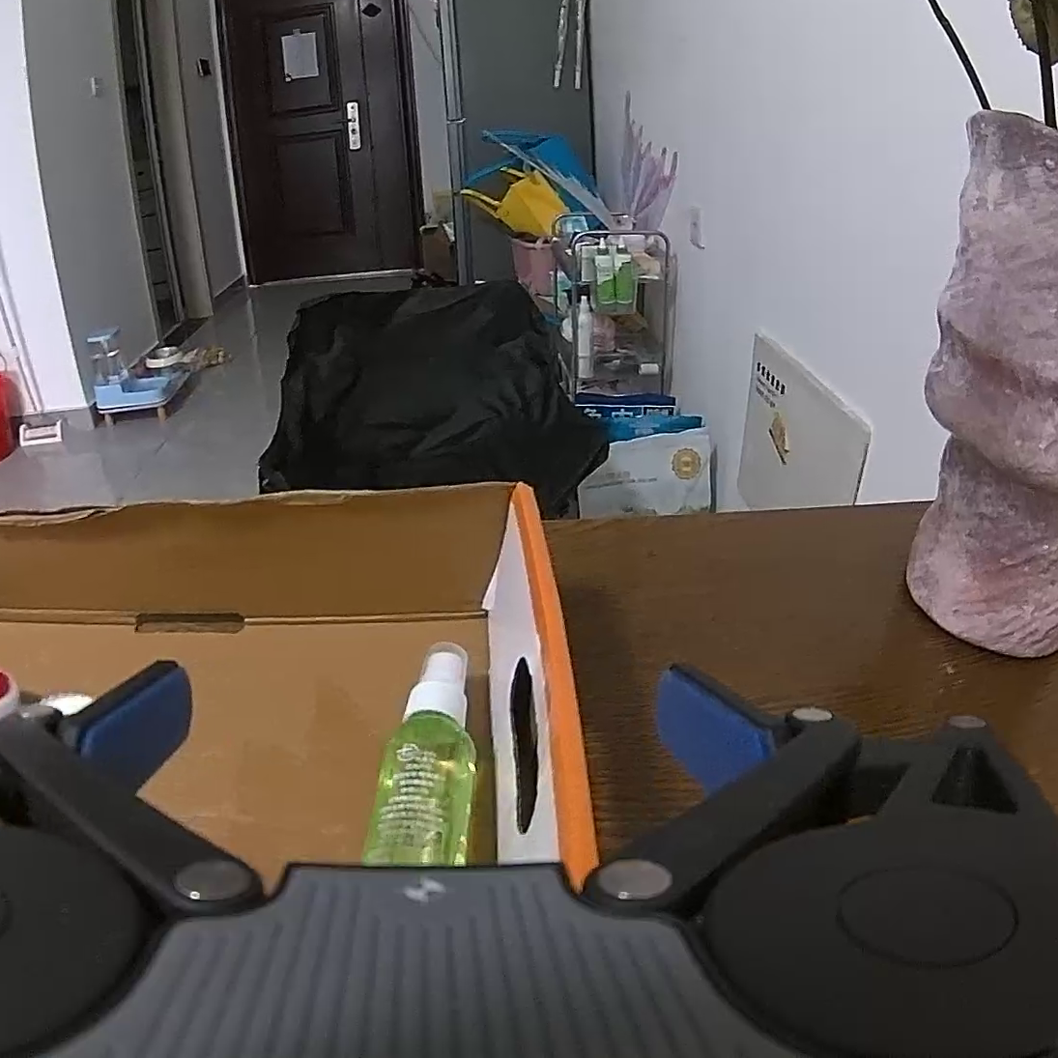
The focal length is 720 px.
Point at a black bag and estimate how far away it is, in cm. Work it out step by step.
Pixel: (405, 388)
Edges: (284, 378), (572, 403)
Apparent size = sqrt((572 - 284)^2 + (403 - 378)^2) = 289 px
Real size ≈ 52.4 cm
Distance from the camera = focal length * real size / apparent size = 720 * 52.4 / 289 = 130.5 cm
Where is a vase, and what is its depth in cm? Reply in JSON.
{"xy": [1022, 335], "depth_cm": 20.9}
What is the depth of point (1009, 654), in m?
0.26
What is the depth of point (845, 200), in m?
0.83
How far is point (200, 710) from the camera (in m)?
0.29
